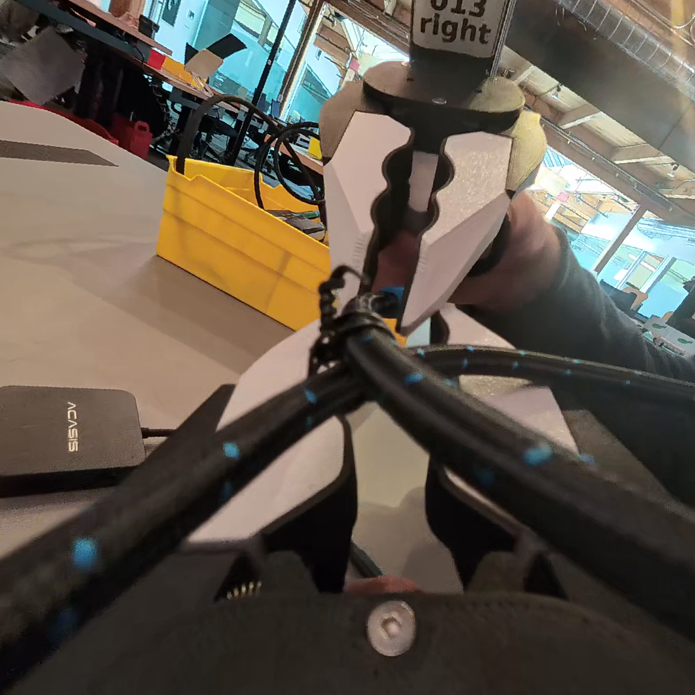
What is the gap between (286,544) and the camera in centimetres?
6.7

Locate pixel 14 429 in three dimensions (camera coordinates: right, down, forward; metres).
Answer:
(-0.150, 0.038, 0.208)

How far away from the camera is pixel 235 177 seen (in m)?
0.54

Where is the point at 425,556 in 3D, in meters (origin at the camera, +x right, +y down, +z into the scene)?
(0.053, 0.135, 0.262)

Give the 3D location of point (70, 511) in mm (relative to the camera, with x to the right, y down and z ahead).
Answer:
(-122, 73, 200)

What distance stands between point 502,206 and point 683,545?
0.12 metres

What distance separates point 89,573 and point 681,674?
6.6 cm

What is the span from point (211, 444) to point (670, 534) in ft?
0.19

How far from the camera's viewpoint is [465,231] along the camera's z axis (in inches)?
4.76

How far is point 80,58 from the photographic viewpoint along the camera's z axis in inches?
116.76

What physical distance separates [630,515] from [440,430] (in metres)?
0.02

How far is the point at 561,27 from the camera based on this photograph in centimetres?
332.2

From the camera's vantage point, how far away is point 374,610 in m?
0.05

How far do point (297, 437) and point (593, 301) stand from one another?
0.931ft

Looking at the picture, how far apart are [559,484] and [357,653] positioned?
30 millimetres

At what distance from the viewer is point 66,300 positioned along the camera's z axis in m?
0.33

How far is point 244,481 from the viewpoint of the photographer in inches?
2.50

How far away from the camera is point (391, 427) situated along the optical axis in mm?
378
